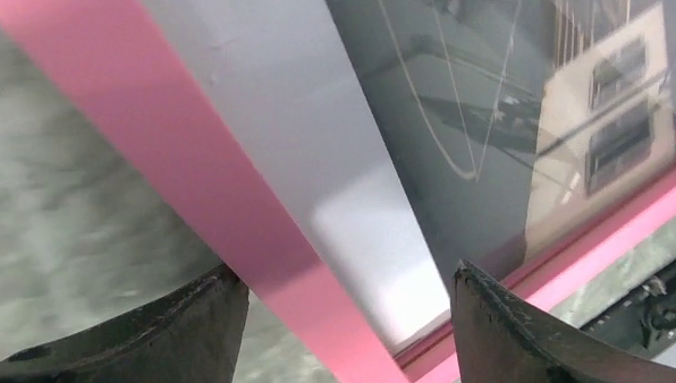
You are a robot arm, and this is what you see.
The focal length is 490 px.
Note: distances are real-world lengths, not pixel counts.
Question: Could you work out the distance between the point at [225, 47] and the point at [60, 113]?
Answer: 0.038 m or so.

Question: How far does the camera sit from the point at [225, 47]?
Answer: Estimated at 0.114 m.

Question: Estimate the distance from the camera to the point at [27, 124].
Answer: Maybe 0.107 m.

